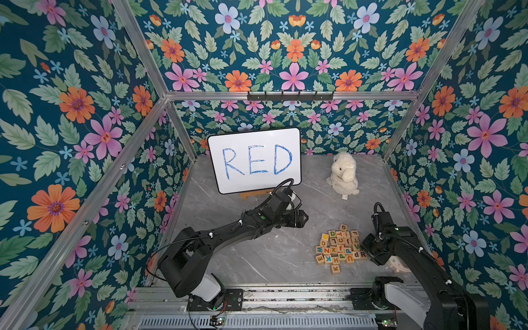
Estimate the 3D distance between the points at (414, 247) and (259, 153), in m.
0.67
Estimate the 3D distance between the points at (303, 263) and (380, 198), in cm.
53.2
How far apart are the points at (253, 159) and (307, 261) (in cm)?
50.6
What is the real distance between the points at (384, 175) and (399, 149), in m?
0.17
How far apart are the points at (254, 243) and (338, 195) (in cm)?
48.6
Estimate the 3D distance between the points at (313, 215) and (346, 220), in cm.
15.7
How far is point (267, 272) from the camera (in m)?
0.82
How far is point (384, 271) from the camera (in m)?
0.82
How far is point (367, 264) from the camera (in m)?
0.83
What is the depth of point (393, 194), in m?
1.07
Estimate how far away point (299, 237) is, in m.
0.91
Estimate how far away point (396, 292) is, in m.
0.60
